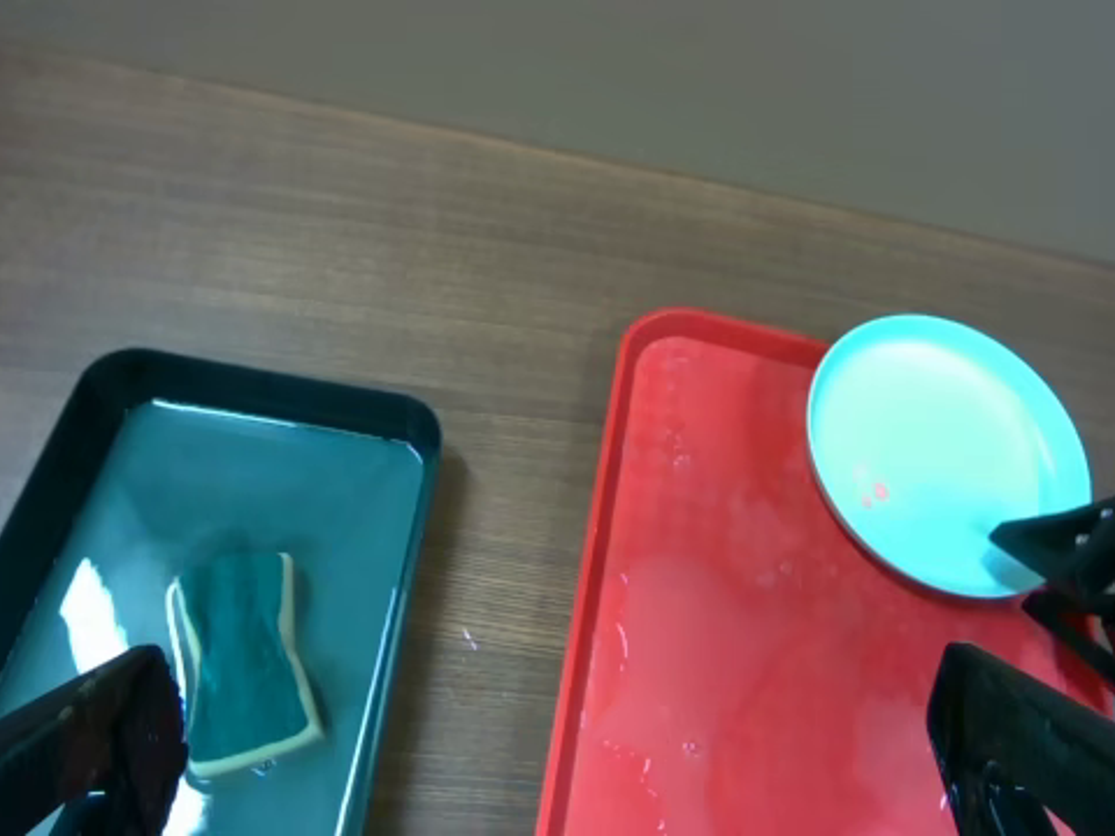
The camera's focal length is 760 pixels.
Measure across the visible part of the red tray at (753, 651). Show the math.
True size ~ 27.7 cm
Edges: (583, 566), (1051, 647)
Size in the image = sqrt((1051 - 583)**2 + (647 - 566)**2) = 475 px
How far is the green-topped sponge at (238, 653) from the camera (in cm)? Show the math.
True size ~ 9.3 cm
Edges: (220, 556), (258, 761)
Size in the image = sqrt((258 - 220)**2 + (761 - 556)**2) = 208 px
Distance from the camera = focal length * true size / size in the image = 760 * 9.3 / 208 = 34.0 cm
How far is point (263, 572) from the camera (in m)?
0.35
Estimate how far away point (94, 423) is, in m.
0.39
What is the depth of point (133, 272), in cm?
46.2
